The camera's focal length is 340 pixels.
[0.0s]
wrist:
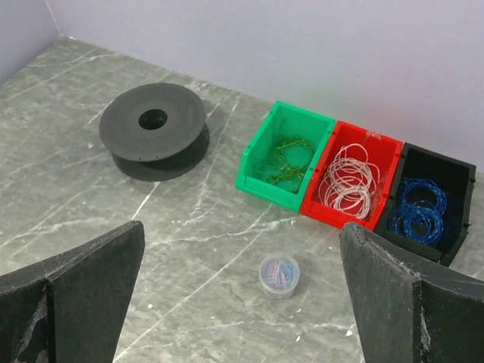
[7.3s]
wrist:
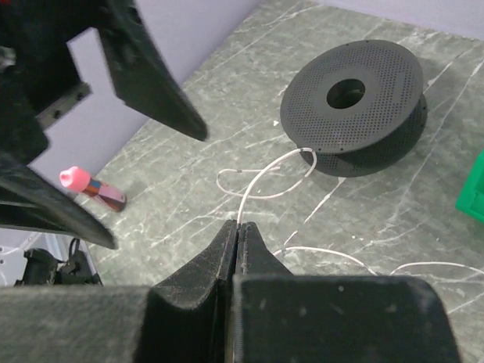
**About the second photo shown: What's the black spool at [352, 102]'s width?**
184 millimetres.

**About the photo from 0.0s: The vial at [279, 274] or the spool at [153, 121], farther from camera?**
The spool.

